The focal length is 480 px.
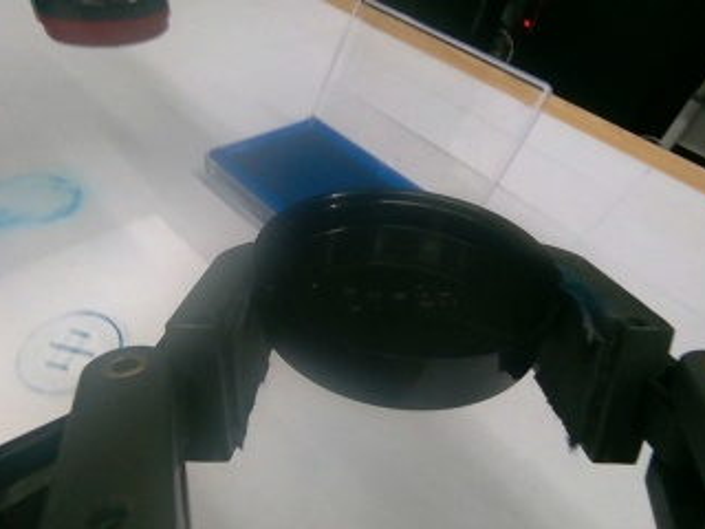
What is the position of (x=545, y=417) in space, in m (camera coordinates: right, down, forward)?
(0.085, 0.067, 0.209)

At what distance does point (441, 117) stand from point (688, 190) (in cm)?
23.5

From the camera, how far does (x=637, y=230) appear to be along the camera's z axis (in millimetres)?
325

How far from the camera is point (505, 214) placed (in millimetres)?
313

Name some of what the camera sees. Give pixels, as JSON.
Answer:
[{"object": "round black cap", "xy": [402, 298]}]

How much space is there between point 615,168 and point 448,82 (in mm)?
190

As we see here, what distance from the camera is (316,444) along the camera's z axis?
186mm

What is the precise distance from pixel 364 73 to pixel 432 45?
1.88 inches

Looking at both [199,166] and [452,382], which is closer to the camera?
[452,382]

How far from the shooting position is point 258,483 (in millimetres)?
173

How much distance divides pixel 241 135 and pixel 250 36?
17.8 centimetres

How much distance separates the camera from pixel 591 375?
72mm

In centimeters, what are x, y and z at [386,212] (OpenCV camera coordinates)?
(0.7, -1.1, 10.0)

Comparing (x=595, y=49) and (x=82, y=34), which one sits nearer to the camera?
(x=82, y=34)

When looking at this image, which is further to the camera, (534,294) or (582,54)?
(582,54)

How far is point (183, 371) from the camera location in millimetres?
67

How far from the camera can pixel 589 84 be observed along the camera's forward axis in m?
1.64

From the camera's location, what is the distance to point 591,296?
0.248 ft
